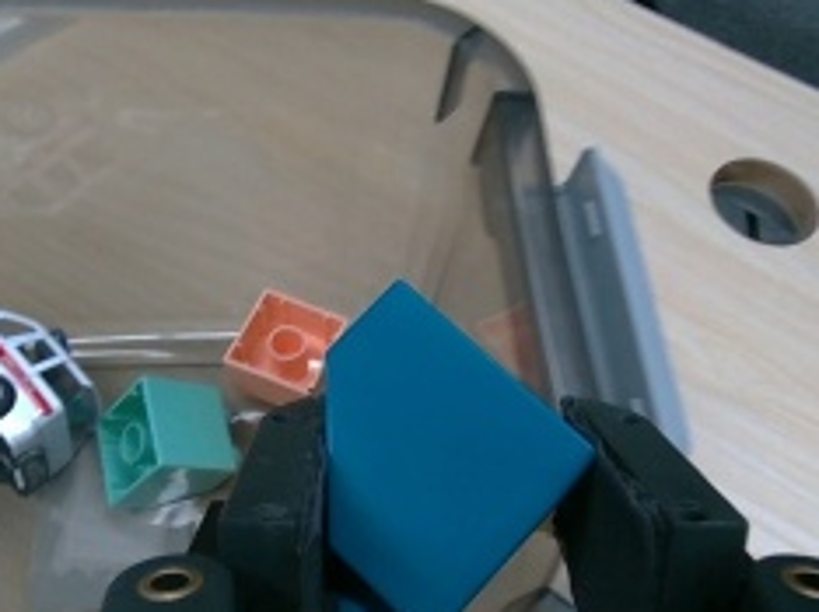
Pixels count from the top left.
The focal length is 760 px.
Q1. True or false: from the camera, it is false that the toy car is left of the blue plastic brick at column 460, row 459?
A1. false

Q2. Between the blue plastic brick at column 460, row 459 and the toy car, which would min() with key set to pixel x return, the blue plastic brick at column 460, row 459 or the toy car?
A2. the toy car

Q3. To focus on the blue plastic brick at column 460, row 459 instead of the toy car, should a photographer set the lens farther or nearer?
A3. nearer

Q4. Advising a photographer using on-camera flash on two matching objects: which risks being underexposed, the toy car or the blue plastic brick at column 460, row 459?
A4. the toy car

